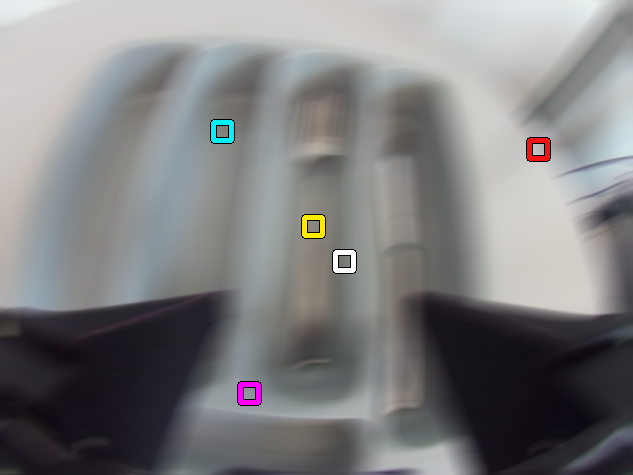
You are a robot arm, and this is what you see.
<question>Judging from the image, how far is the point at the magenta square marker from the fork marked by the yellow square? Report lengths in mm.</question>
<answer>approx. 113 millimetres</answer>
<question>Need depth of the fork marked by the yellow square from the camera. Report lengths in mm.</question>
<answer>approx. 198 millimetres</answer>
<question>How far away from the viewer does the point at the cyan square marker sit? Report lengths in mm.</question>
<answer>approx. 219 millimetres</answer>
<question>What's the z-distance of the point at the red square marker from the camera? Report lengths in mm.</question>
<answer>approx. 291 millimetres</answer>
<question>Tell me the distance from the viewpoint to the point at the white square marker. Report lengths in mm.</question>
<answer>approx. 184 millimetres</answer>
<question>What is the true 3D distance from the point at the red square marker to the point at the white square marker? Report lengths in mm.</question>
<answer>approx. 310 millimetres</answer>
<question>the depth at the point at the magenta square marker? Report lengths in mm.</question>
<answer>approx. 122 millimetres</answer>
